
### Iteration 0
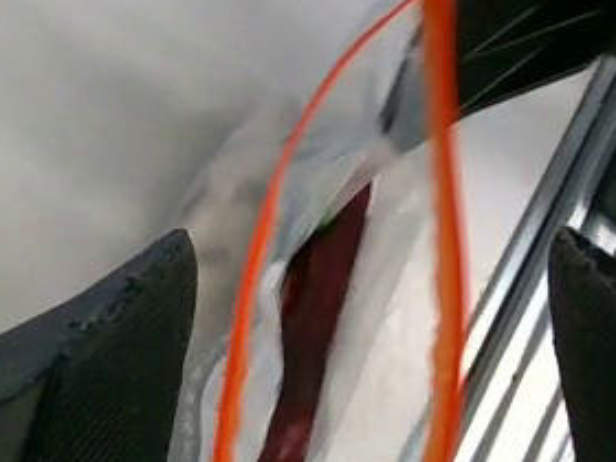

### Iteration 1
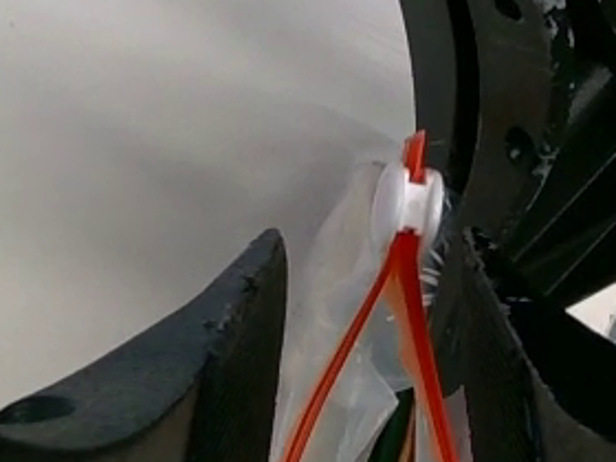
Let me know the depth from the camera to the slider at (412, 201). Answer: 15.7 cm
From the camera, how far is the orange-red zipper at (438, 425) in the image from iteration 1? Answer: 17.3 cm
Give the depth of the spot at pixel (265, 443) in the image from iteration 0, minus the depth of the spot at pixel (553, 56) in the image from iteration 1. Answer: 30.9 cm
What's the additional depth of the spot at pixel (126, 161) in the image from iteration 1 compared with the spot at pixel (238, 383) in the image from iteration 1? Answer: 30.4 cm
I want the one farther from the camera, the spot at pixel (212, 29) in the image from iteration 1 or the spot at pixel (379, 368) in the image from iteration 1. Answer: The spot at pixel (212, 29) in the image from iteration 1
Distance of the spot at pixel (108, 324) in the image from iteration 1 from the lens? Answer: 40.0 cm
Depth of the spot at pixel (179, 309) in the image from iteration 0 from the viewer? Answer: 14.2 cm
